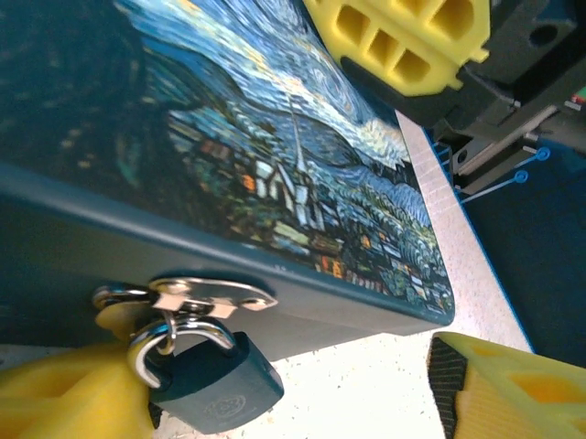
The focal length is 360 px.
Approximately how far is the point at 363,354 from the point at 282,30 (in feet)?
0.544

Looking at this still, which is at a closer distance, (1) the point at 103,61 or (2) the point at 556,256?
(1) the point at 103,61

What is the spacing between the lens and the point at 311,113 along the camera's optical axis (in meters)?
0.089

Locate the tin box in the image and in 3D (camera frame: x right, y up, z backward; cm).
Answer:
(274,174), at (-0.3, 0.8, -6.6)

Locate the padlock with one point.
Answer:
[215,390]

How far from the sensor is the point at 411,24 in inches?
3.92

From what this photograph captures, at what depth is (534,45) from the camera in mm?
93

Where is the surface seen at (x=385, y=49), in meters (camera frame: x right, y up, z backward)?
(0.030, 0.055, -0.115)

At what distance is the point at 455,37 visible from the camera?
0.318 ft

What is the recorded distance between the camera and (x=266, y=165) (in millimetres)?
66

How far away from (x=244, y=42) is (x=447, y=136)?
0.109 metres

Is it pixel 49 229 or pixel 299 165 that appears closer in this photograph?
pixel 49 229

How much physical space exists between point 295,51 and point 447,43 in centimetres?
4.3

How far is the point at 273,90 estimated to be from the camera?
0.079 meters

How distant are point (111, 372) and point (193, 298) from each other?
1.05 inches

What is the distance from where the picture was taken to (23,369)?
2.73 inches

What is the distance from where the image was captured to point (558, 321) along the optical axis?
0.538 metres

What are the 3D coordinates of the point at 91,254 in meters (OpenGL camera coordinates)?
(-0.025, -0.004, -0.044)

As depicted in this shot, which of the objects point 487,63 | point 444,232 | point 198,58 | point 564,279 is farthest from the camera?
point 564,279
